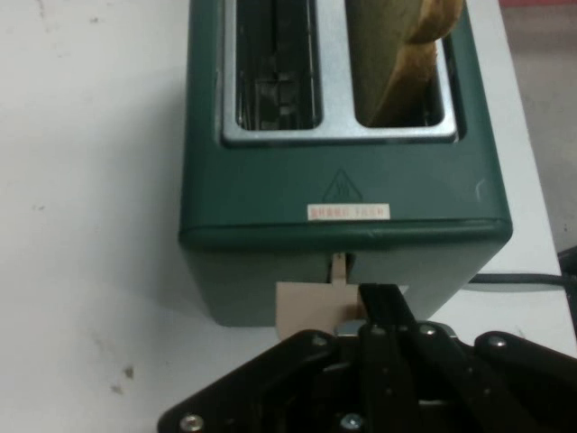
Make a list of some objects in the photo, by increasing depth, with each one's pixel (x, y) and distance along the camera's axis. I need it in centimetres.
- green toaster: [282, 177], 20.5 cm
- bread slice: [393, 50], 22.9 cm

